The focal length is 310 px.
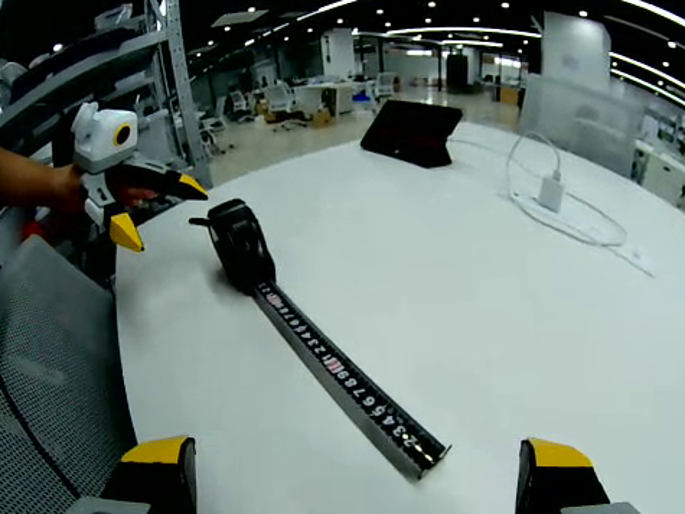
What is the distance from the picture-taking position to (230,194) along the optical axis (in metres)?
0.525

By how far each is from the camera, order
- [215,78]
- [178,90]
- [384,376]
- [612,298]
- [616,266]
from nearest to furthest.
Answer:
[384,376], [612,298], [616,266], [178,90], [215,78]

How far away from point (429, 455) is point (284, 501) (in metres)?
0.094

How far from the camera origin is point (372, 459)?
0.159 m

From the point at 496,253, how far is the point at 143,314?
1.343 ft

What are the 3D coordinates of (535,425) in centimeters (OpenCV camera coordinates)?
(13.6, 11.5, 15.8)

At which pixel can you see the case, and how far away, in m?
(241, 243), 0.284 m

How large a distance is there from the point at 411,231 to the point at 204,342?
10.36 inches

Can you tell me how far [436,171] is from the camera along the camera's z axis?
1.734 feet

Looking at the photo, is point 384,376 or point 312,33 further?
point 312,33

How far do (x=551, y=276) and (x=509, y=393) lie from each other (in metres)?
0.166

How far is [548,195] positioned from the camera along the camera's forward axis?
0.405 metres

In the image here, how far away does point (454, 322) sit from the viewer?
245 mm

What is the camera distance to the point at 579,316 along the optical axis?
23.1cm

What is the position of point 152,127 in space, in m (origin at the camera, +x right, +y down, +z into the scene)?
(-0.749, -0.531, 0.961)

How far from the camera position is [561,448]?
0.072 meters

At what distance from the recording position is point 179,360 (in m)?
0.235

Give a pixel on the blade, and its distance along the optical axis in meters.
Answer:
[346, 383], 0.197 meters

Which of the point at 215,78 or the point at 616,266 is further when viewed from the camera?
the point at 215,78
